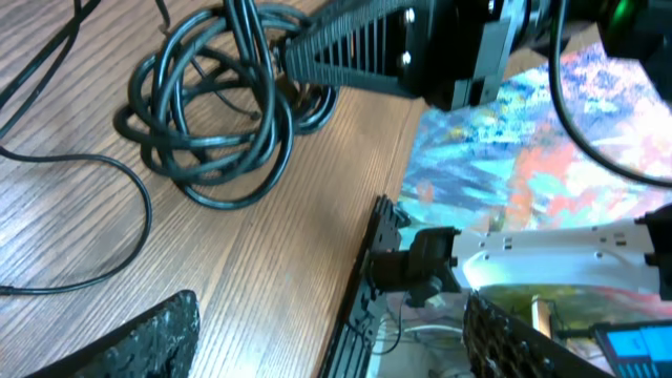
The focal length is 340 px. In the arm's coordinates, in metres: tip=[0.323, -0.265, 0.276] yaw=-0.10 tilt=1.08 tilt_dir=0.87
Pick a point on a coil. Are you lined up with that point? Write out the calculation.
Coil: at (210, 116)
Going straight down, the gripper lands at: (79, 310)
Error right in the picture ≈ 0.081 m
Error up in the picture ≈ 0.223 m
Picture right, in the arm's axes = (cos(yaw), sin(yaw)) = (cos(-0.10), sin(-0.10)) = (0.995, -0.100)
Picture up, in the arm's axes = (-sin(yaw), cos(yaw)) = (0.100, 0.995)
Move = error right · picture right + error up · picture up = 0.081 · (0.995, -0.100) + 0.223 · (0.100, 0.995) = (0.103, 0.214) m
Goal = tip + move = (0.323, -0.265) + (0.103, 0.214) = (0.426, -0.051) m
Length of the move = √(0.103² + 0.214²) = 0.237 m
Lined up (within 0.02 m)? 0.237 ≥ 0.02, so no
